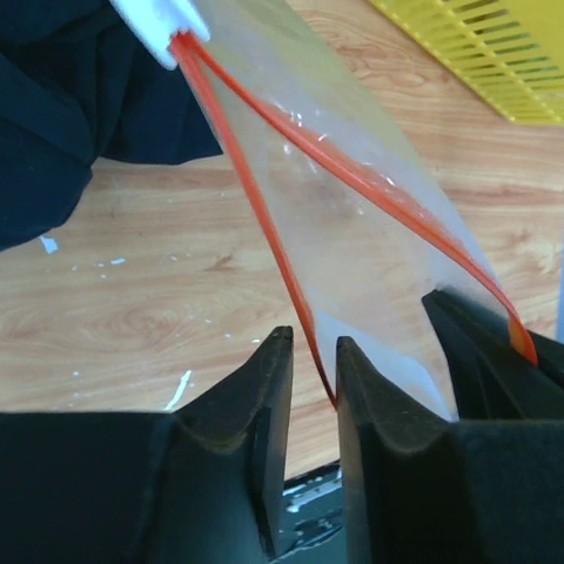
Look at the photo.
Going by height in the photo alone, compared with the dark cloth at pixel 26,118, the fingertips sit lower.
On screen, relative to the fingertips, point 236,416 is lower.
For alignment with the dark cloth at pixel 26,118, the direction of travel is left.
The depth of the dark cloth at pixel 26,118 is 0.189m.
